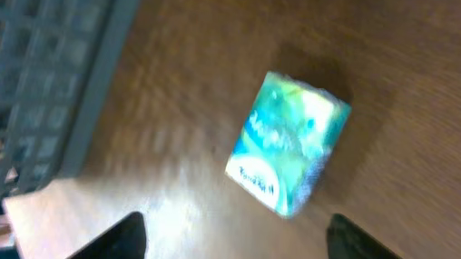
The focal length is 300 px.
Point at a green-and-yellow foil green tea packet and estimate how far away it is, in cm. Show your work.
Location: (297, 119)
Edge pixels: (259, 199), (311, 87)
Size in pixels = sqrt((311 - 259)^2 + (199 - 87)^2) = 123 px
True size: about 7.7 cm
Depth = focal length * true size / size in pixels = 300 * 7.7 / 123 = 18.8 cm
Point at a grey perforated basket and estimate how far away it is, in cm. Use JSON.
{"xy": [41, 10], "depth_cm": 25.8}
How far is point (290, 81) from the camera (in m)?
0.183
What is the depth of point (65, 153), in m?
0.347
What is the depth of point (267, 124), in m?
0.186
